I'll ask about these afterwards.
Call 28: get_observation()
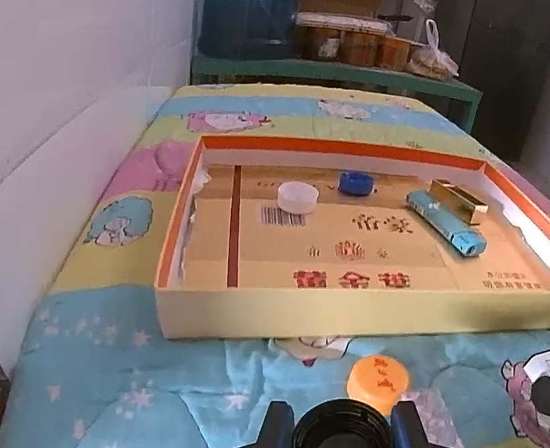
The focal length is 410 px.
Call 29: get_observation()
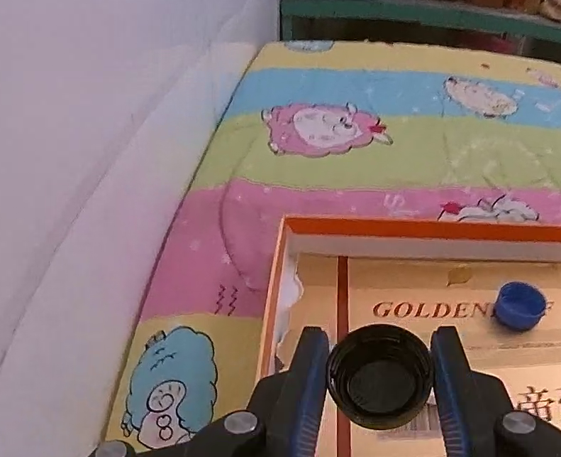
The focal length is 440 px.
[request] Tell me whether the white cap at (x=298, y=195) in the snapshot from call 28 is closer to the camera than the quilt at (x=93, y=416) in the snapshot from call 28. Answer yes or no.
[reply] no
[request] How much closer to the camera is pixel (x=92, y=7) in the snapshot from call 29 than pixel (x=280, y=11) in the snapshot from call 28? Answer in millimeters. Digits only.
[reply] 818
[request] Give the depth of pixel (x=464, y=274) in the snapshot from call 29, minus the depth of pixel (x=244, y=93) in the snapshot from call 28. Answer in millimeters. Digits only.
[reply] -451
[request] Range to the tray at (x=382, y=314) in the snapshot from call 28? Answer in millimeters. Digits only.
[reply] 204
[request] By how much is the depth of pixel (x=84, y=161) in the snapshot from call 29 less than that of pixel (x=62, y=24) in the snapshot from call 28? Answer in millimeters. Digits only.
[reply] 37
